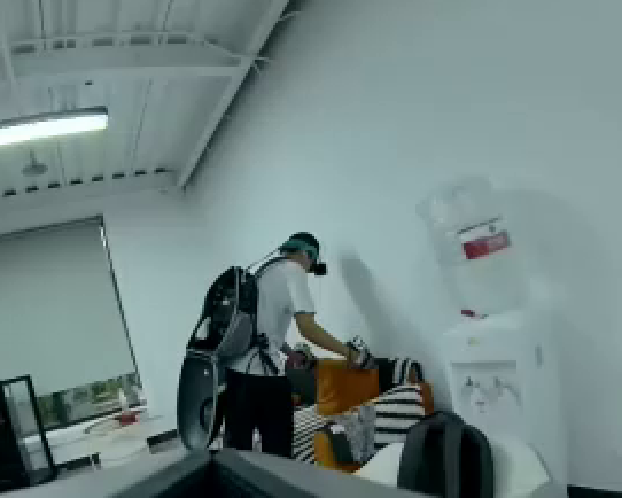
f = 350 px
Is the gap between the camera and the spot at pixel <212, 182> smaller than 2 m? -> No.
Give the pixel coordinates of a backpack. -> <446, 457>
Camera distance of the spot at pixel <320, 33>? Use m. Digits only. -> 1.86
